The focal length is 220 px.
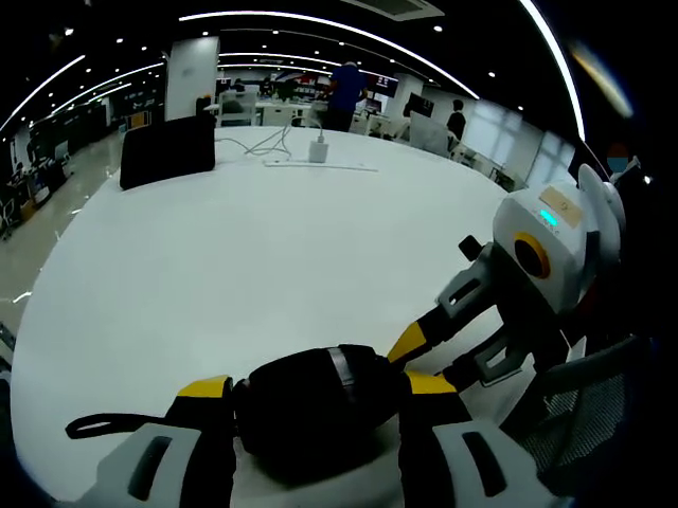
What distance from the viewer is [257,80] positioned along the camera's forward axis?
4067 mm

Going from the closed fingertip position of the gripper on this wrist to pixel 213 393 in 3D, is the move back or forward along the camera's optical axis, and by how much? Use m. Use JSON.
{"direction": "back", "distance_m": 0.034}

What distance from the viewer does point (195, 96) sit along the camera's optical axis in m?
3.084

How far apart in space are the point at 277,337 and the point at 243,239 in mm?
136

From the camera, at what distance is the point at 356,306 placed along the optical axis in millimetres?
217

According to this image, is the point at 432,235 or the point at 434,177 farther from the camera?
the point at 434,177

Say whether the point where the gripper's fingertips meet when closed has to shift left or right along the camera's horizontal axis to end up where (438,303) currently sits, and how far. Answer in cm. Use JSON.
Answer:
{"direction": "right", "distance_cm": 8.3}

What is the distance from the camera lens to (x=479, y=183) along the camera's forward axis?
0.951 meters

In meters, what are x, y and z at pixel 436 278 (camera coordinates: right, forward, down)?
(0.145, 0.273, 0.015)

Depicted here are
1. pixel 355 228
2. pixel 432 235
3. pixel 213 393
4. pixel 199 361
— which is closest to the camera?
pixel 213 393

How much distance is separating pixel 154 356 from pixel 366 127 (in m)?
3.774

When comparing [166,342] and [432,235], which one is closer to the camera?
[166,342]

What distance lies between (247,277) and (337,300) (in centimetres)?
9.3

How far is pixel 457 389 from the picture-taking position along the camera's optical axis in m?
0.118

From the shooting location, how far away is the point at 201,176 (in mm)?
374

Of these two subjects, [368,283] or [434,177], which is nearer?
[368,283]

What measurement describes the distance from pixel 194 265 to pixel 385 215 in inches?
11.92

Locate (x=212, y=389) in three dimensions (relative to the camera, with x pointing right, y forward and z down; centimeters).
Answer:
(-5.3, 8.4, 5.7)

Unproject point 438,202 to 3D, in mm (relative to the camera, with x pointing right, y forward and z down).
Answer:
(274, 492, -159)

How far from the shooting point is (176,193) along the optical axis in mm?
317

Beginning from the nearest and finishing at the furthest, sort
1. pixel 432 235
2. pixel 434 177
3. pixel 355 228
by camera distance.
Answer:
pixel 355 228 < pixel 432 235 < pixel 434 177

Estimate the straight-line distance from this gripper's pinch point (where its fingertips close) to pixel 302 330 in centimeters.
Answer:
7.6

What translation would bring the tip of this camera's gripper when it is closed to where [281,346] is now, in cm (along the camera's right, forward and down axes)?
(-4.0, 5.7, 0.6)

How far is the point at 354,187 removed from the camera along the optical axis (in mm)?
436

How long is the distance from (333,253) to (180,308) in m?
0.180

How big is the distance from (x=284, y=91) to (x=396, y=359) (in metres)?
3.570

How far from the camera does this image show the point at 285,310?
199 mm
